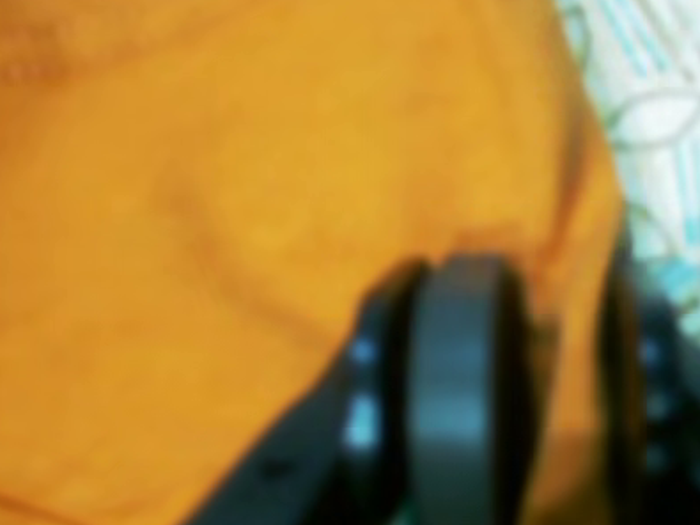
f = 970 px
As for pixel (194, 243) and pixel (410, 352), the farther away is pixel (194, 243).
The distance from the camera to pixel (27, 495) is 11.6 cm.
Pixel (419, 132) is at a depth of 11.6 cm.
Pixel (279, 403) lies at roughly 11.3 cm from the camera.
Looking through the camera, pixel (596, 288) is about 10.3 cm away.
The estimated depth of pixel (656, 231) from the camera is 12.1 cm.
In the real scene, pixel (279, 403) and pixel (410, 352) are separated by 2.1 cm, point to point.
